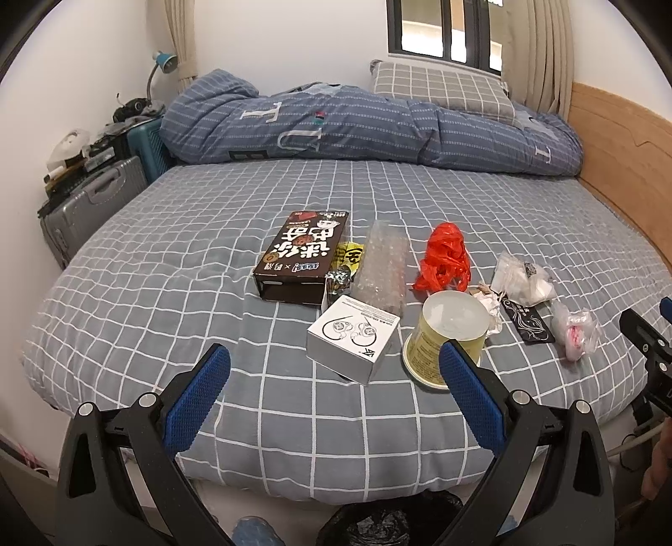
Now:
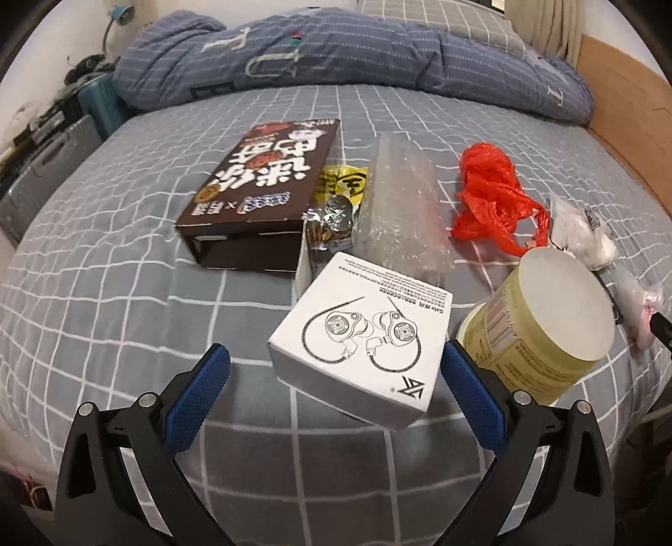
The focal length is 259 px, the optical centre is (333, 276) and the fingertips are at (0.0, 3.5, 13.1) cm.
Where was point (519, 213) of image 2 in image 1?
[451, 273]
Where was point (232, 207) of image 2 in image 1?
[288, 267]
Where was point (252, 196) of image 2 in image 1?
[298, 263]
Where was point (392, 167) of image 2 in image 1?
[376, 247]
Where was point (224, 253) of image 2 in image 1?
[277, 292]
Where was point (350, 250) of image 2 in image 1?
[349, 294]
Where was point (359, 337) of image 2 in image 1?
[347, 332]
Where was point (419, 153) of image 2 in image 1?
[399, 234]
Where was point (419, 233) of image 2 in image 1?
[386, 286]
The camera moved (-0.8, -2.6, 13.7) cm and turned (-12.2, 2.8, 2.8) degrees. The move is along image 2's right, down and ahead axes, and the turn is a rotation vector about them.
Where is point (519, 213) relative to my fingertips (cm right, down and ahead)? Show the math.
Same point in image 1: (451, 273)
Lens distortion: too large to triangulate
Depth by eye ≈ 14.7 cm
Right of the camera ≈ 13.4 cm
Down from the camera ≈ -4.5 cm
Offset = (right, down, depth) - fingertips = (13.4, -4.5, 14.7) - (0.0, 3.5, 13.1) = (13.4, -8.0, 1.6) cm
Is that point where the fingertips would close? no
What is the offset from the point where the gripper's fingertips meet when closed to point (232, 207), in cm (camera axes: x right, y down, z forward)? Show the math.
Same point in image 1: (288, 267)
Lens distortion: too large to triangulate
Depth by eye ≈ 13.7 cm
Right of the camera ≈ -5.8 cm
Down from the camera ≈ -3.9 cm
Offset = (right, down, depth) - fingertips = (-5.8, -3.9, 13.7) - (0.0, 3.5, 13.1) = (-5.8, -7.4, 0.6) cm
Is that point where the fingertips would close? no
